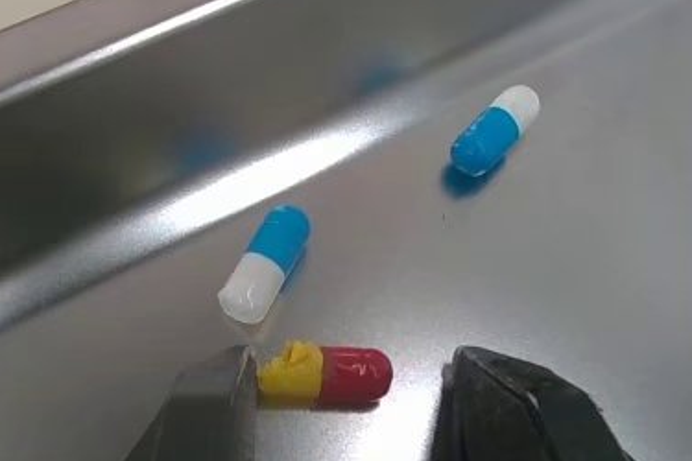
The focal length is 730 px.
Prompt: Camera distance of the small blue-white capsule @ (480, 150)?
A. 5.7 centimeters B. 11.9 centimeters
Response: B

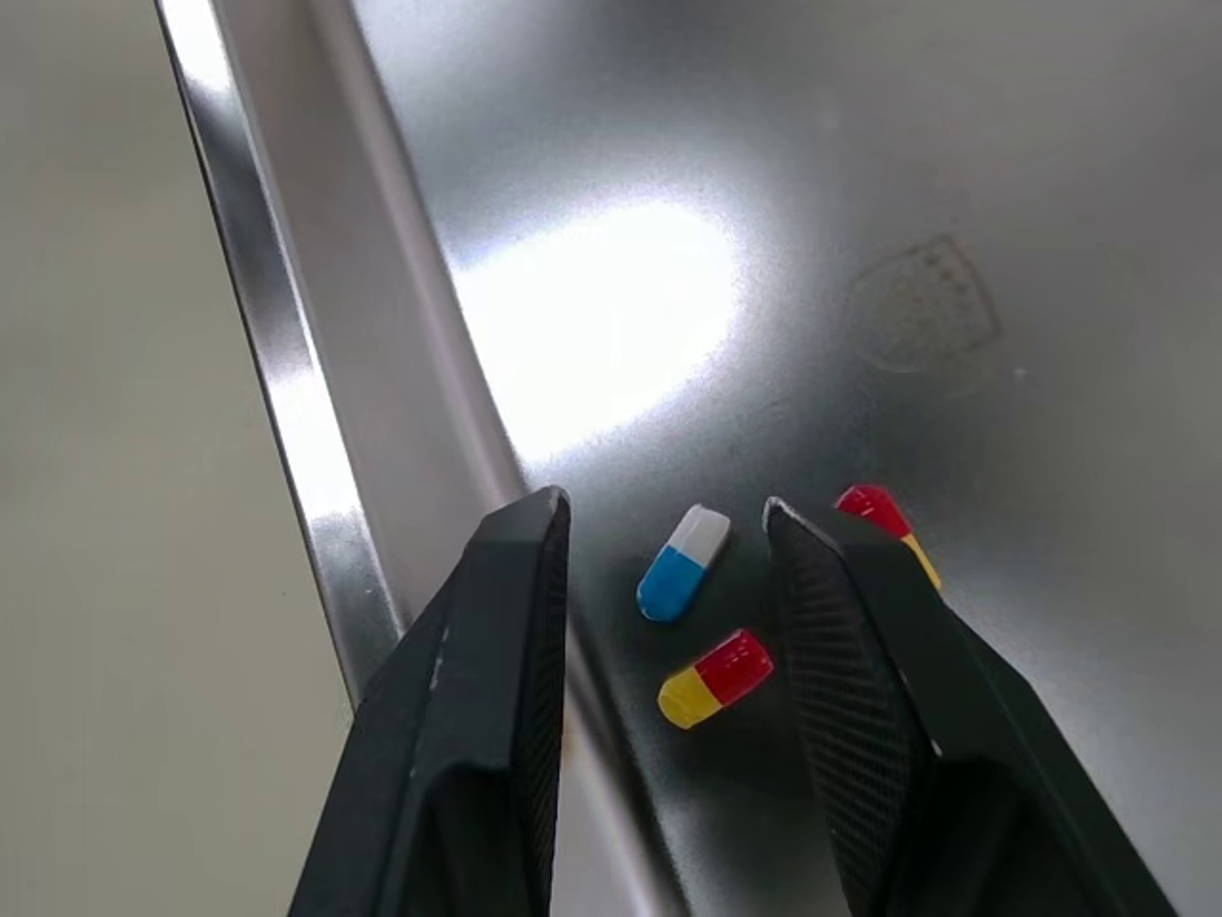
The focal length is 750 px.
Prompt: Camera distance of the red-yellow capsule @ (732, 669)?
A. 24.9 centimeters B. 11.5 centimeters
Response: B

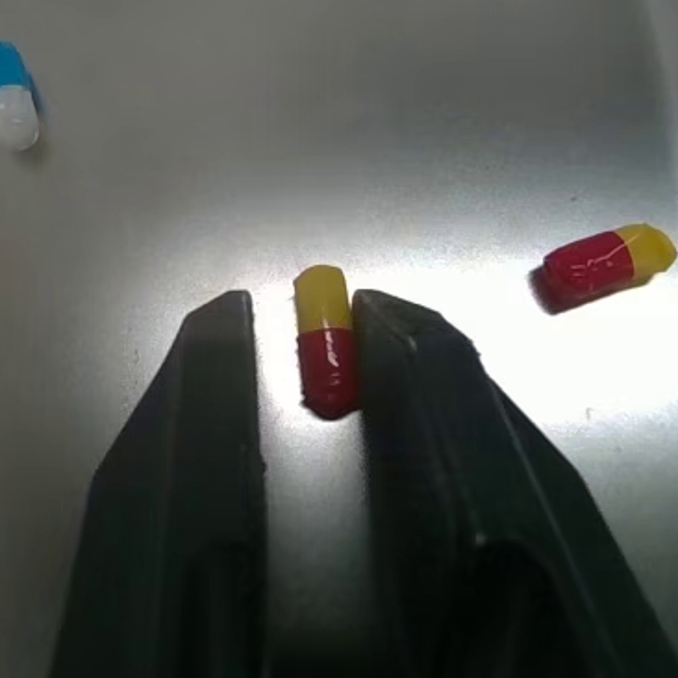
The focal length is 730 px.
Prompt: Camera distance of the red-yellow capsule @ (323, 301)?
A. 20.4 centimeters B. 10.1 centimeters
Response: B

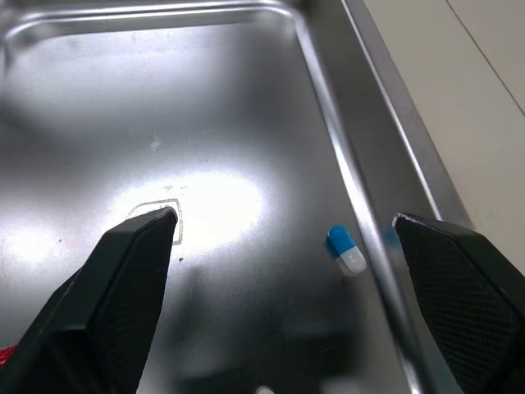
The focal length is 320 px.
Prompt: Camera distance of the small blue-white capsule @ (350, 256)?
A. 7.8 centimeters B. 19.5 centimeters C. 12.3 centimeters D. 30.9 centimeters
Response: C

